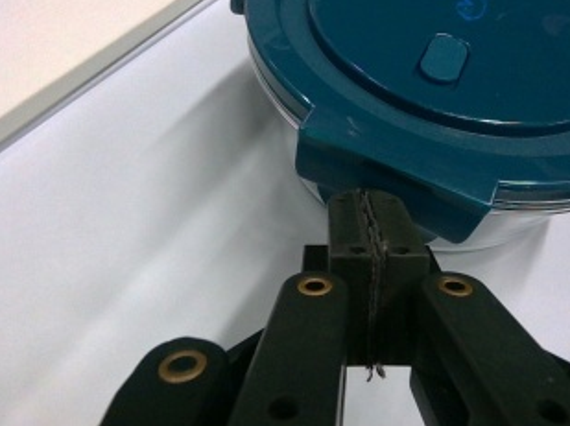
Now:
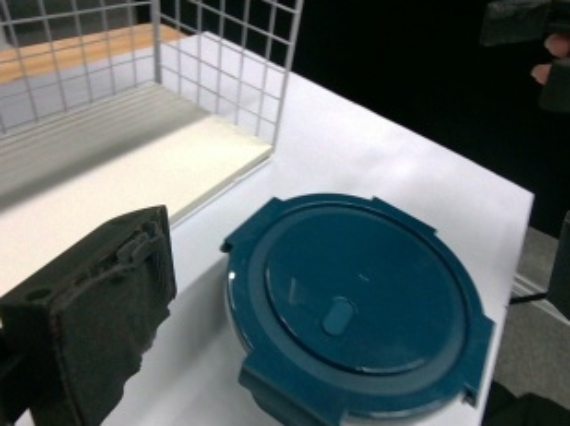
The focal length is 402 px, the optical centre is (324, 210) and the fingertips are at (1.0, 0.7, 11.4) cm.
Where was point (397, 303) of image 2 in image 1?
[532, 37]
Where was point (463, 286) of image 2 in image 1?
out of view
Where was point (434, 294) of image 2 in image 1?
out of view
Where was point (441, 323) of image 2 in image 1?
out of view
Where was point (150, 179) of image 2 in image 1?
out of view
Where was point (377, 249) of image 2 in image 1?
out of view
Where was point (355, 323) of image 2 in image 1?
[473, 65]
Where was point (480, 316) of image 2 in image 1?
out of view
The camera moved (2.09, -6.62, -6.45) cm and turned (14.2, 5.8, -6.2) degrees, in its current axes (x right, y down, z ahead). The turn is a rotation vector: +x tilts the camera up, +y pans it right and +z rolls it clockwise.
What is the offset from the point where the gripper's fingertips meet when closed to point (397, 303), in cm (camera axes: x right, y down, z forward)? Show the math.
Same point in image 1: (532, 37)
Lens distortion: small
With the camera's turn undone = (532, 37) rotated by (-14.2, -5.8, 6.2) degrees = (482, 169)
Parallax in y = 169 − 303 = -134 px
Pixels from centre = 169 − 210 = -41 px
Depth = (focal length × move down − pixels from centre × move ahead) / parallax = (402 × (-6.62) − (-41) × (-6.45)) / (-134) = (-2661.24 − 264.45) / (-134) = -2925.69 / (-134) = 21.8 cm
Right of the camera = (x − centre x) × depth / focal length = (397 − 324) × 21.8 / 402 = 4.0 cm
Down from the camera = (y − centre y) × depth / focal length = (303 − 210) × 21.8 / 402 = 5.0 cm
From the fingertips = (right, down, depth) − fingertips = (4.0, 5.0, 21.8) − (1.0, 0.7, 11.4) = (3.0, 4.3, 10.4) cm
If I closed now, would that point be between the fingertips? no
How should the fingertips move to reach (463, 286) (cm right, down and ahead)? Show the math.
Same point in image 1: out of view, so can't triangulate
Depth by eye ≈ 23.6 cm
Right of the camera = (x − centre x) × depth / focal length = (463 − 324) × 23.6 / 402 = 8.2 cm
Down from the camera = (y − centre y) × depth / focal length = (286 − 210) × 23.6 / 402 = 4.5 cm
From the fingertips = (right, down, depth) − fingertips = (8.2, 4.5, 23.6) − (1.0, 0.7, 11.4) = (7.2, 3.8, 12.2) cm
If I closed now, would that point be between the fingertips? no
